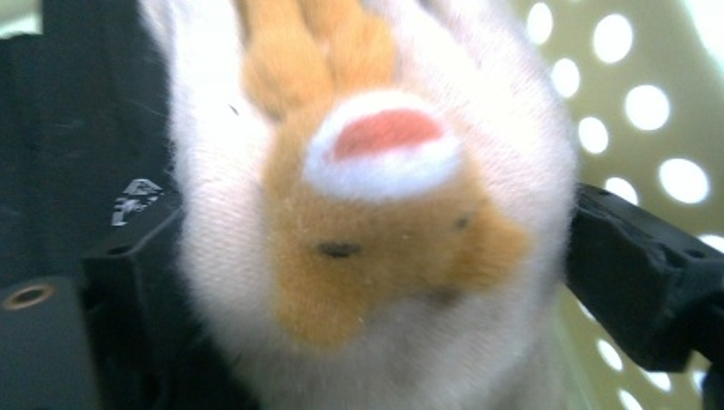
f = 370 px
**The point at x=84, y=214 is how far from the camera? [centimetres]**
That's 10.0 centimetres.

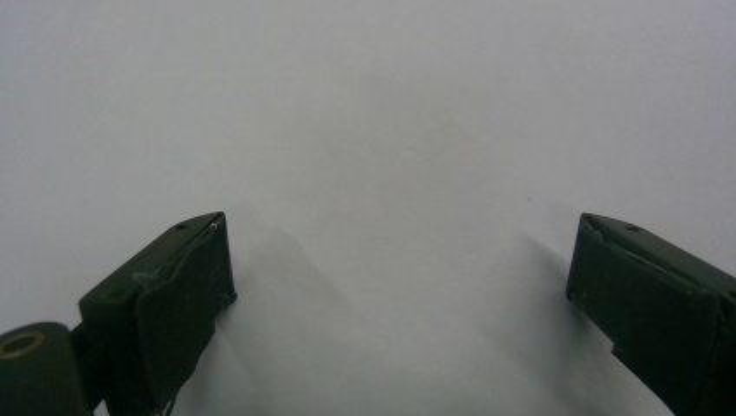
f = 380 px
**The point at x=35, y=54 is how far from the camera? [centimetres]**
That's 14.2 centimetres.

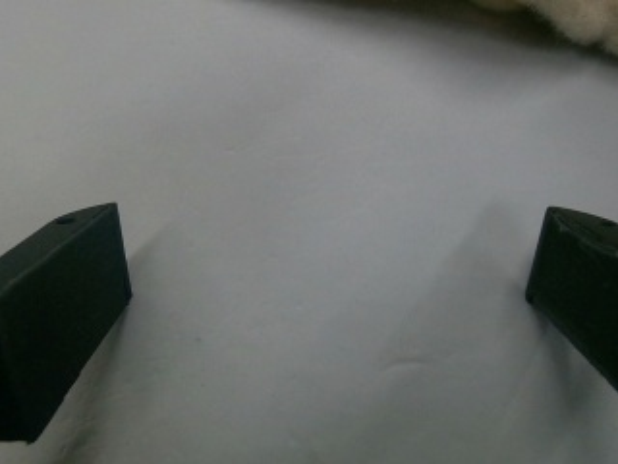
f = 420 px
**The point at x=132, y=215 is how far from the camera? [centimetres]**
That's 10.5 centimetres.

